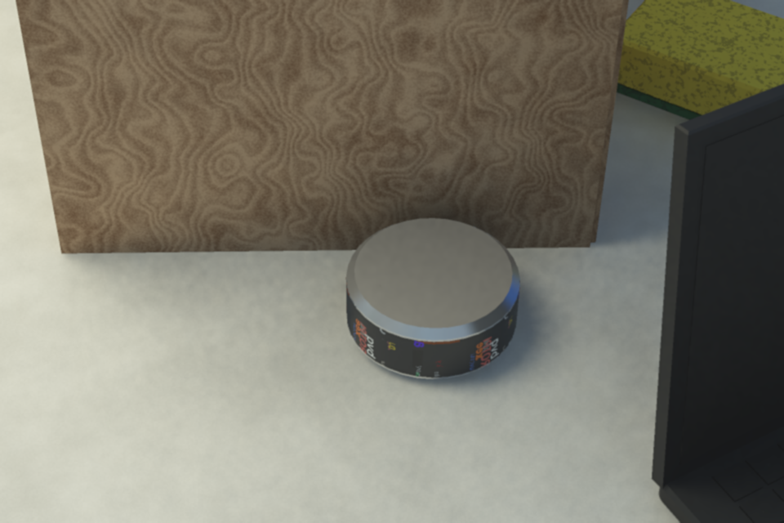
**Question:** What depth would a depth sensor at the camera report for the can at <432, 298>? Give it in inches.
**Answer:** 30.0 inches.

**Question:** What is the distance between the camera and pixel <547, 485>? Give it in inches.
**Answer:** 28.6 inches.

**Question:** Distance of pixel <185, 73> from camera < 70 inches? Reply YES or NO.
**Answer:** YES.

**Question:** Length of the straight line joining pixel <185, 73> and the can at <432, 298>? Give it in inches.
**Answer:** 6.2 inches.

